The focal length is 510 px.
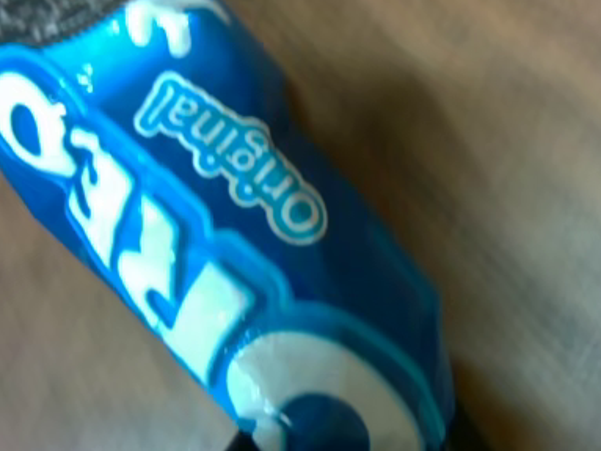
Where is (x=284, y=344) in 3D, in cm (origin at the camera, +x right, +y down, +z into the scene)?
(-0.2, 1.5, 6.7)

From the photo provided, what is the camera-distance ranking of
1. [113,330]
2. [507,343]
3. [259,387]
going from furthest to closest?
[113,330] > [507,343] > [259,387]

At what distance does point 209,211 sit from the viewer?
7.0cm

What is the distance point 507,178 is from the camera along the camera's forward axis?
3.79 inches

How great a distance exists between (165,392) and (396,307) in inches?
2.47

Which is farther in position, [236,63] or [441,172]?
[441,172]

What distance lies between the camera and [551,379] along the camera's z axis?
92mm

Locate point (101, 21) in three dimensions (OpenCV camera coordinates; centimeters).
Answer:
(-2.8, -2.9, 7.4)

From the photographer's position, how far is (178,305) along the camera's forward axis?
0.072 metres

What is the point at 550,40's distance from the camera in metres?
0.096

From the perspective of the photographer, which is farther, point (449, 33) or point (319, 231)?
point (449, 33)

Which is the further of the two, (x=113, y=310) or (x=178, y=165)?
(x=113, y=310)

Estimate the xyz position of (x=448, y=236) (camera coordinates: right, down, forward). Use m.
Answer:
(0.029, 0.002, 0.098)

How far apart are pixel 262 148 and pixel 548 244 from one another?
5.9 centimetres

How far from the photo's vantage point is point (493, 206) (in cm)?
9.7

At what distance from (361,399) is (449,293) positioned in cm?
4.0

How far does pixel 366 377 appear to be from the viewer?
0.215 feet

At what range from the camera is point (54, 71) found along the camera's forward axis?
7.4 centimetres

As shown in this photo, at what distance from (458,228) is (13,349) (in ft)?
0.333

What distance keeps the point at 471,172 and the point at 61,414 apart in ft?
0.334

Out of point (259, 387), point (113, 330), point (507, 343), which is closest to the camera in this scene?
point (259, 387)

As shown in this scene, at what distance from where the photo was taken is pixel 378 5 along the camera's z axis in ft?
0.344
